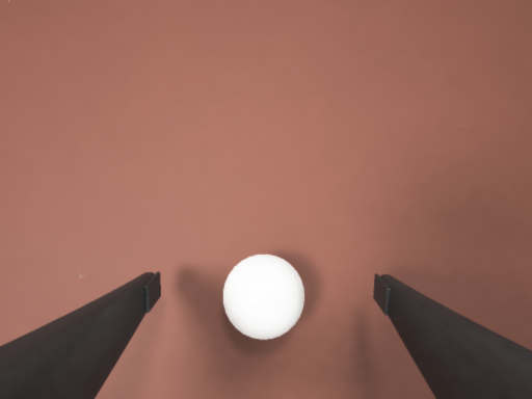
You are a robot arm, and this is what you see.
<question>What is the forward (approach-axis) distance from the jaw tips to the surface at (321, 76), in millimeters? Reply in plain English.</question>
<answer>The approach depth from the fingertips to the surface at (321, 76) is about 86 mm.</answer>
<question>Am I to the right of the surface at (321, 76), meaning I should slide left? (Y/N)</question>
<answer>N.</answer>
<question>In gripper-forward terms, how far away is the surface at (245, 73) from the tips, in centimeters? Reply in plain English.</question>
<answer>The forward distance from the fingertips along the tool axis to the surface at (245, 73) is 8.1 cm.</answer>
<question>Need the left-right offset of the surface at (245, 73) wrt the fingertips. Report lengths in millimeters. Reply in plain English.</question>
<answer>Seen from the wrist camera, the surface at (245, 73) is offset from the fingertips by 15 mm to the left.</answer>
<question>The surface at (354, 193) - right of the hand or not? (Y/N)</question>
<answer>Y.</answer>
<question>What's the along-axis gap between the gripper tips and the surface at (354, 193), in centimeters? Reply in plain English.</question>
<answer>Along the gripper's pointing direction, the surface at (354, 193) lies ahead of the fingertips by 5.3 cm.</answer>
